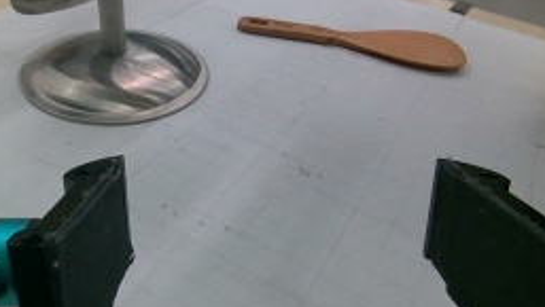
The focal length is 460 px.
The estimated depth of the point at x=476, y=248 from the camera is 0.091 meters.
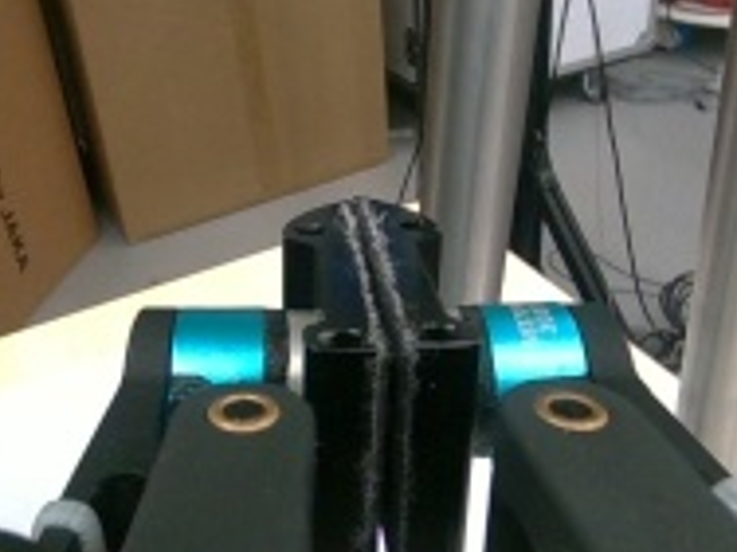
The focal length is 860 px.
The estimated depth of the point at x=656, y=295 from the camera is 1.741 meters.
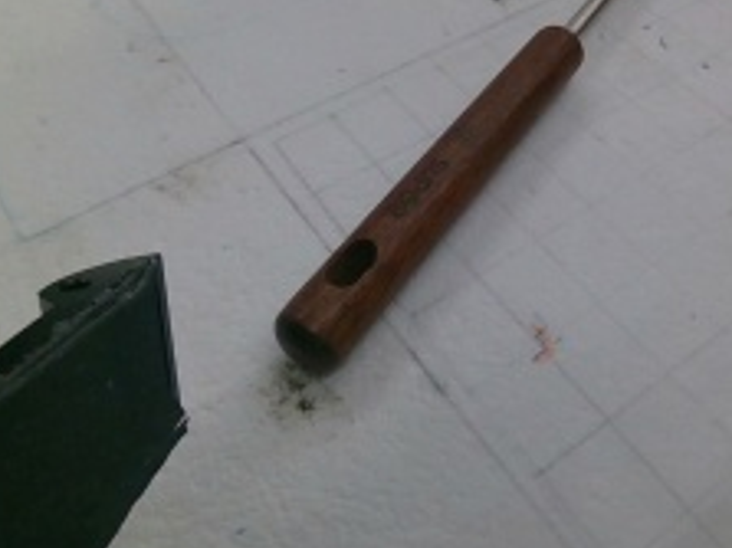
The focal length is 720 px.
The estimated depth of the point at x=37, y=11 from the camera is 0.254 meters.
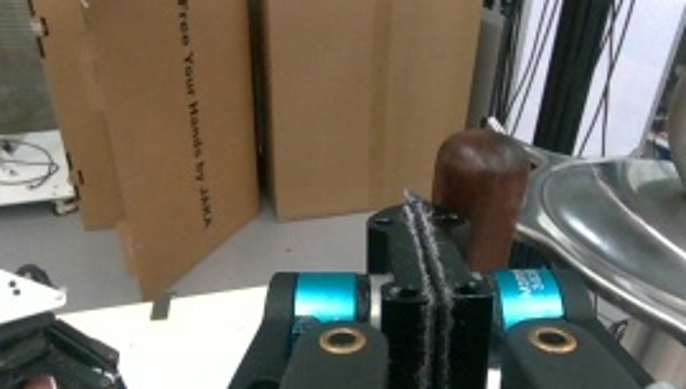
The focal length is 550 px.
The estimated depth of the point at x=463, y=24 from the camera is 1.921 meters.
